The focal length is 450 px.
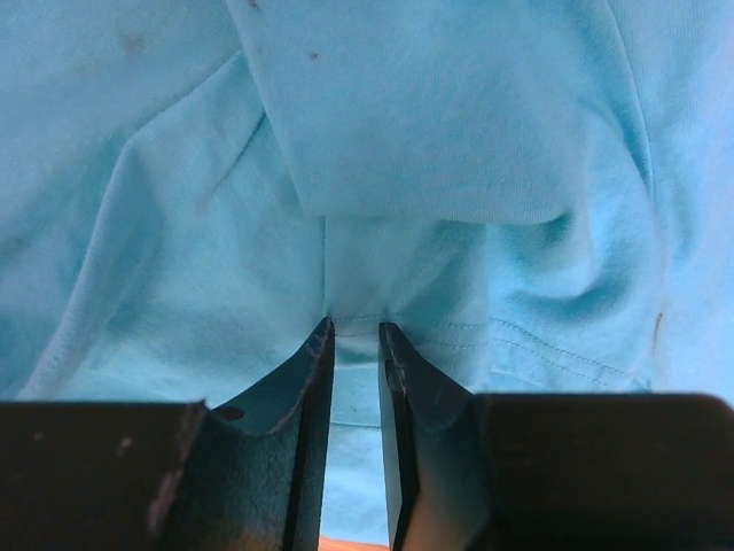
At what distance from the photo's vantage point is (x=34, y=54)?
0.101 meters

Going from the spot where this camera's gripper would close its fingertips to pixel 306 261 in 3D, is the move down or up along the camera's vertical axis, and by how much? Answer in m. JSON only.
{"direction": "up", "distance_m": 0.023}

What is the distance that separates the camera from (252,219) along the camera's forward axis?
127 mm

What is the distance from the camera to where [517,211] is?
0.397ft

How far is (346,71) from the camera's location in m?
0.107

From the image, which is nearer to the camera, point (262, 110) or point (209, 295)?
point (262, 110)

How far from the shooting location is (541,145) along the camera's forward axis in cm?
11.3

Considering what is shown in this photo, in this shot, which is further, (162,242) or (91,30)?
(162,242)

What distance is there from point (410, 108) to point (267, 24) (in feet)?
0.125

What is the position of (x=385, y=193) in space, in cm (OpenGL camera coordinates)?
(0.5, 2.3, -12.1)

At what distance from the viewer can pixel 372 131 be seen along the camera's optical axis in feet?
0.368

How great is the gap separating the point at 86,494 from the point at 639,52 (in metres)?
0.147

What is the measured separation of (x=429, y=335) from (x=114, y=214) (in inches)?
3.75

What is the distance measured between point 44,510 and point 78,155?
10.9 cm

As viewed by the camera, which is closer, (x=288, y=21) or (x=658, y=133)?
(x=288, y=21)

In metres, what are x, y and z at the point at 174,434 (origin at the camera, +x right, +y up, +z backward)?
(-0.014, -0.011, -0.033)

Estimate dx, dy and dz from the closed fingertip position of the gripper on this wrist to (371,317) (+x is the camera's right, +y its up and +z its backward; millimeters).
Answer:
(4, 6, 6)

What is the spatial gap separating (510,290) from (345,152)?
71 mm

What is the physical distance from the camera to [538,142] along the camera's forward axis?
11.2cm

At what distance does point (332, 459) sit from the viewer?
0.170 meters

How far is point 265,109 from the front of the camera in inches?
4.37

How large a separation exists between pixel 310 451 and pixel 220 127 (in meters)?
0.081

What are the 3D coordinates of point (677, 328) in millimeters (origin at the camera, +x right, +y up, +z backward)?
(120, -20, -173)

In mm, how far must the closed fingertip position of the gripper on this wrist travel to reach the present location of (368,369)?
14

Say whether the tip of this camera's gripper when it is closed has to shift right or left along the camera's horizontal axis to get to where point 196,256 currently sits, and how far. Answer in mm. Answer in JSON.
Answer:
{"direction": "left", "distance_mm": 46}
